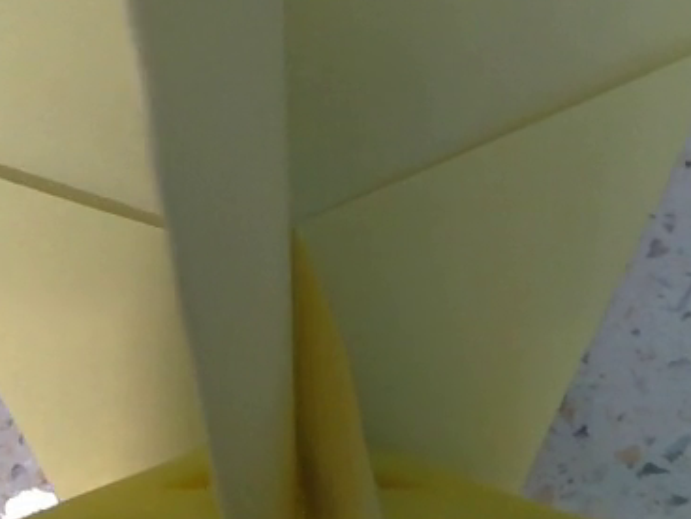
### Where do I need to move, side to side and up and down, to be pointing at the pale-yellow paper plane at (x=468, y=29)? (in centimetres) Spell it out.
two centimetres right, then five centimetres up

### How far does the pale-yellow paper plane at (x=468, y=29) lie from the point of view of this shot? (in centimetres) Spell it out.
eight centimetres

